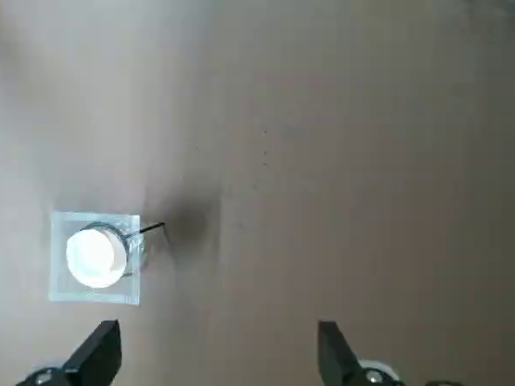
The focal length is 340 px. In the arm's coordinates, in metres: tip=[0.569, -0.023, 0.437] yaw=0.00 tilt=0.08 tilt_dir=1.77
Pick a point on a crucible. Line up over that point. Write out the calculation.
Crucible: pixel (95, 255)
Spot straight below the gripper: (240, 230)
Error right in the image ≈ -0.194 m
Error up in the image ≈ -0.019 m
Image right, in the arm's axes = (cos(yaw), sin(yaw)) = (cos(0.00), sin(0.00)) = (1.000, 0.000)
Image up, in the arm's axes = (-sin(yaw), cos(yaw)) = (0.000, 1.000)
Move = error right × image right + error up × image up = -0.194 × (1.000, 0.000) + (-0.019) × (0.000, 1.000) = (-0.194, -0.019) m
Goal = tip + move = (0.569, -0.023) + (-0.194, -0.019) = (0.375, -0.042) m
Length of the move = √((-0.194)² + (-0.019)²) = 0.195 m
Lined up already (within 0.02 m)? 0.195 ≥ 0.02, so no
